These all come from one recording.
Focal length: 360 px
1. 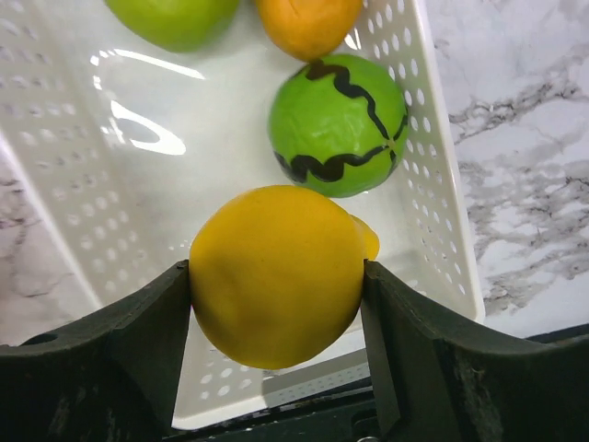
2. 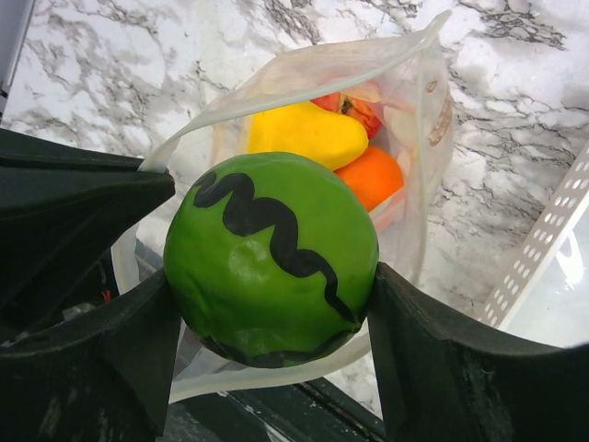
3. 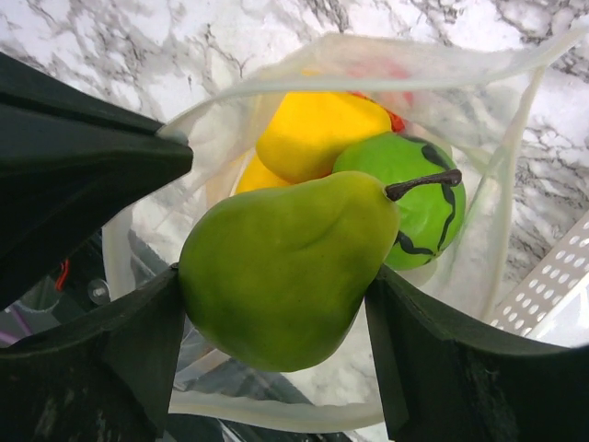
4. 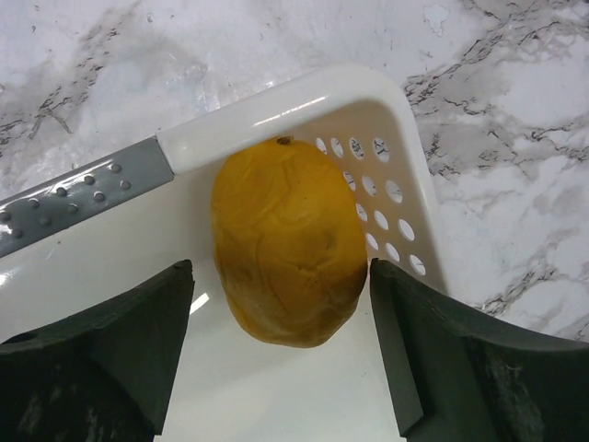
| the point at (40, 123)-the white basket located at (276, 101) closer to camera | The white basket located at (276, 101) |
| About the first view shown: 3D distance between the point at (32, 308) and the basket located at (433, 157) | 32 cm |
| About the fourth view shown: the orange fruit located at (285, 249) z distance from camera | 12 cm |
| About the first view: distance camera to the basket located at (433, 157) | 20 cm |
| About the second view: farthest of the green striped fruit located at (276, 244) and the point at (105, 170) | The point at (105, 170) |
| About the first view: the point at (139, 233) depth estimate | 26 cm |
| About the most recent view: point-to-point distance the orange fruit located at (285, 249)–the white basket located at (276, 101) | 5 cm |
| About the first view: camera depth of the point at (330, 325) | 12 cm |
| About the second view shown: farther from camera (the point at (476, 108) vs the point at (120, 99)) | The point at (120, 99) |
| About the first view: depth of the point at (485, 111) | 26 cm |
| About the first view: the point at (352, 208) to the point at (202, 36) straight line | 15 cm |
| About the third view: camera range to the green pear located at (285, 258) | 11 cm |
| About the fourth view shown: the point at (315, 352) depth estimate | 21 cm |
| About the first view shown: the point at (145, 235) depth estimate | 26 cm |
